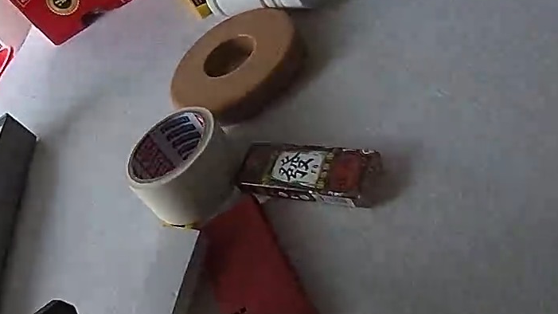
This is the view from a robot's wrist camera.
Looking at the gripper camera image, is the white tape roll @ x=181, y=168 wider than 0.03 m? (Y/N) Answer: Y
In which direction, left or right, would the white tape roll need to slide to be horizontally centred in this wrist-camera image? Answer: right
